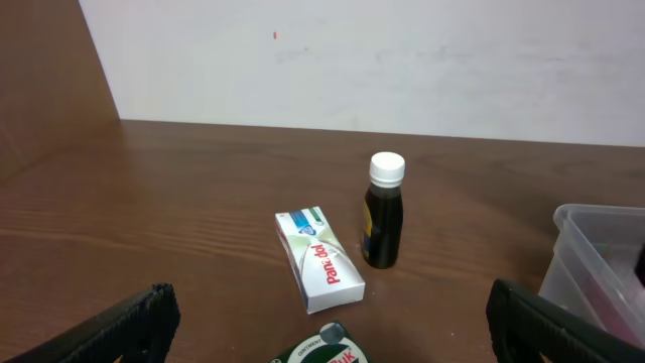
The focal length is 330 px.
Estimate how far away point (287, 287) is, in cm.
30.3
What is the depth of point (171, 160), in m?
0.517
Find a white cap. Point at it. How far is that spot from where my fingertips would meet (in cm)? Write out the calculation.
Where the fingertips would meet: pixel (322, 298), depth ≈ 9.5 cm
White cap: pixel (388, 162), depth ≈ 27.7 cm
Ahead = object depth - fingertip depth = 27.7 - 9.5 = 18.2 cm
Right of the fingertips ≈ 5.4 cm
Down from the fingertips ≈ -5.0 cm
Straight-line distance = √(ahead² + right² + down²) = √(18.2² + 5.4² + (-5.0)²) = 19.6 cm
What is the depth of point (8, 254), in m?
0.340
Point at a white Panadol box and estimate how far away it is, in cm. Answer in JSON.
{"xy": [328, 276], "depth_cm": 27.7}
